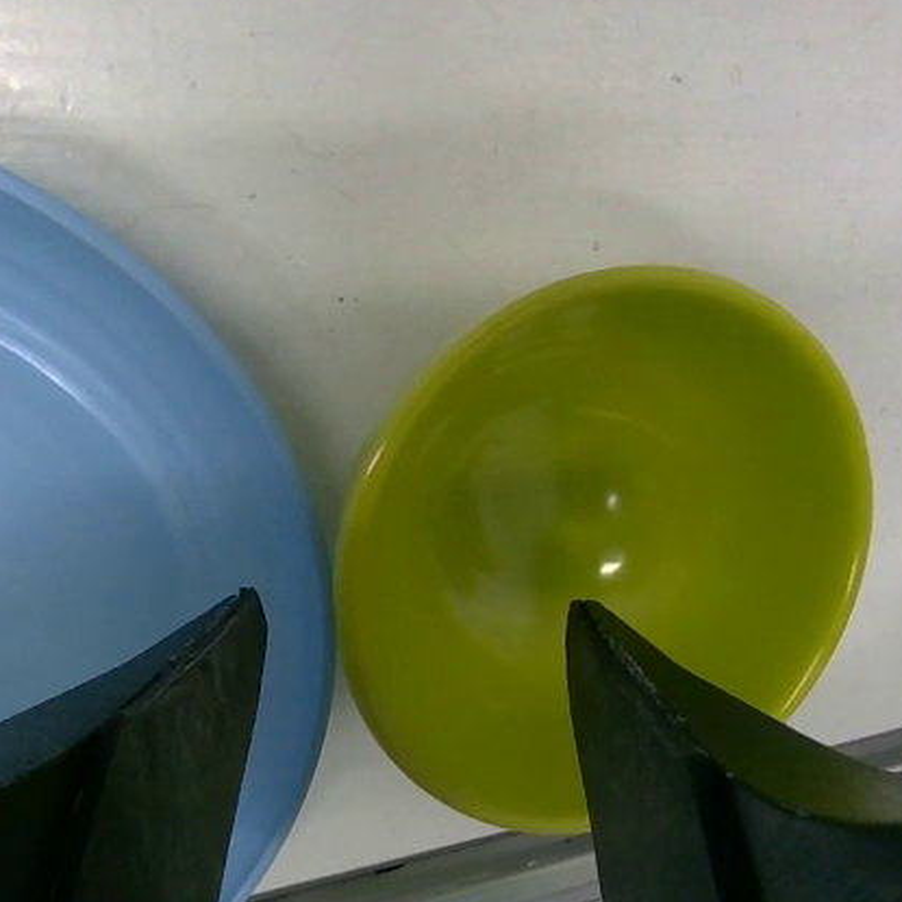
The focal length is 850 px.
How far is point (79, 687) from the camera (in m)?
0.10
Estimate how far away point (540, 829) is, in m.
0.17
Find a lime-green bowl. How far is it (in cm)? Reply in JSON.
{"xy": [637, 442], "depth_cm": 19.7}
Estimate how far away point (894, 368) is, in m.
0.24
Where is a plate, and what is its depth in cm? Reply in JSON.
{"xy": [20, 468], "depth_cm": 16.9}
